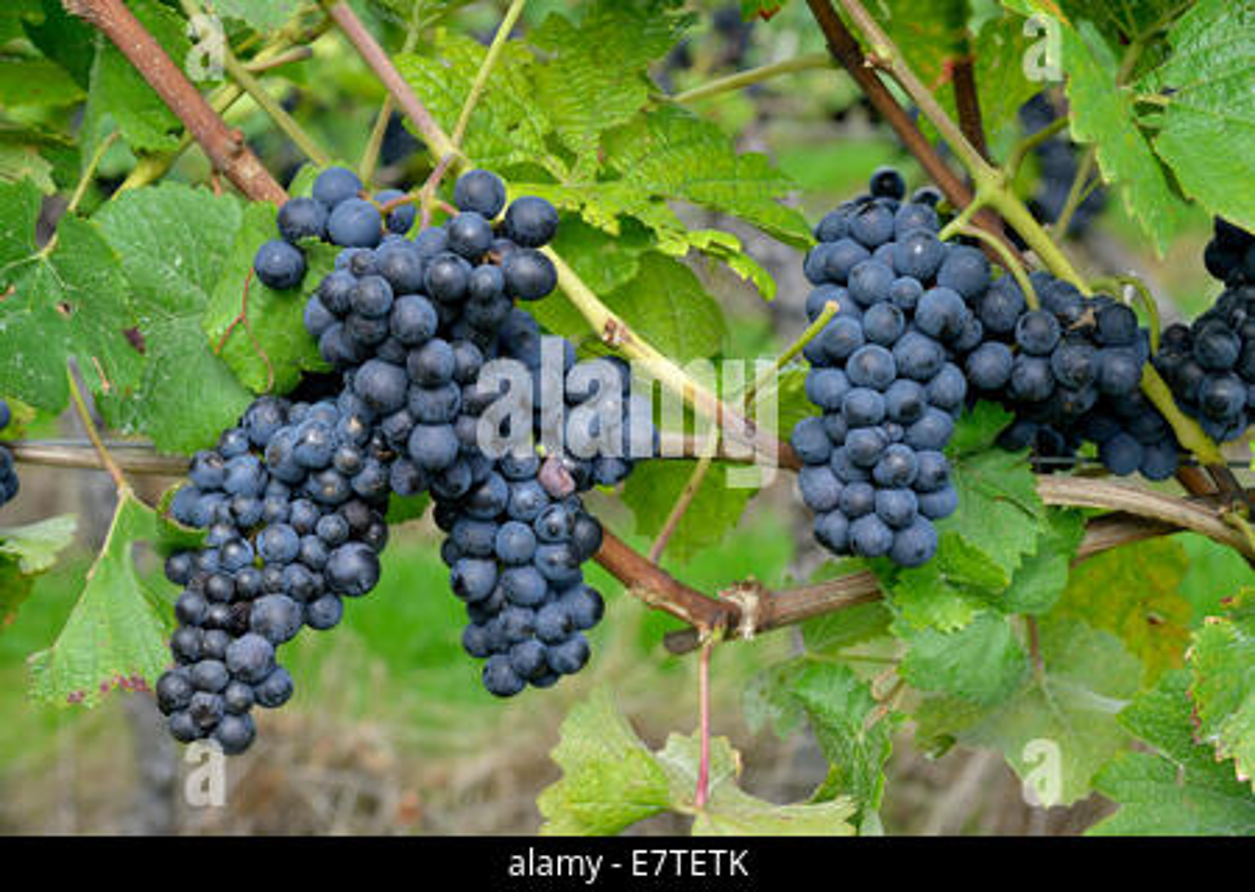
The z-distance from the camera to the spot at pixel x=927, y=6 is 71.6 cm.
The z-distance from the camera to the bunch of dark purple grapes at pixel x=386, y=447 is 58.0 cm.
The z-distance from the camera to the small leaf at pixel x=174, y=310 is 62.4 cm.
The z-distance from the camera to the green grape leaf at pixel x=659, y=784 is 60.7 cm.
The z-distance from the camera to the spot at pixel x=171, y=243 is 62.0 cm.
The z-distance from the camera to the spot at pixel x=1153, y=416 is 65.0 cm.
